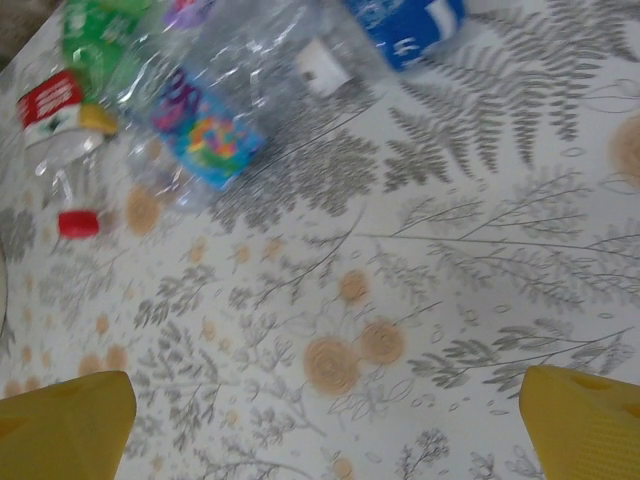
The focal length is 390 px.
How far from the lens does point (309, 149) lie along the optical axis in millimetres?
272

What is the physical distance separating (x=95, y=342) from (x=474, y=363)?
1.123ft

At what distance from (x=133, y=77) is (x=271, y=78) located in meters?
0.108

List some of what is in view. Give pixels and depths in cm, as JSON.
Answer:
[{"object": "red cap", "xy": [78, 224], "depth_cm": 33.7}, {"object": "flower-printed table cover", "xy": [450, 300], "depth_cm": 22.5}, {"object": "green bottle", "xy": [95, 30], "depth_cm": 30.6}, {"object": "plain blue label", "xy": [410, 25], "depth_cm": 19.3}]

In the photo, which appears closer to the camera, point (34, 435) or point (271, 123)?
point (34, 435)

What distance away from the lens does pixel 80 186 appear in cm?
39.3

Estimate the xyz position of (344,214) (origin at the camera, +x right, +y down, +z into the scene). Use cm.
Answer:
(1.4, -1.7, 25.8)

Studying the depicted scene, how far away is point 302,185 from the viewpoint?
0.274m

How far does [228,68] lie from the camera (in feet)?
0.820

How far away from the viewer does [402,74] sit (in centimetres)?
24.4

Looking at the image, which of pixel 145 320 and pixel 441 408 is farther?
pixel 145 320

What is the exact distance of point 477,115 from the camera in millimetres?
222

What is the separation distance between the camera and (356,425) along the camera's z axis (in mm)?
249

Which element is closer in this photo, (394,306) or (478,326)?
(478,326)

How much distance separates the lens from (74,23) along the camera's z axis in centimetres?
30.5

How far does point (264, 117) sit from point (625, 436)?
248mm

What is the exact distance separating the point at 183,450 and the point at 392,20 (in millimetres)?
340

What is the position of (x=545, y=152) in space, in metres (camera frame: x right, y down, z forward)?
(0.119, -0.046, 0.206)
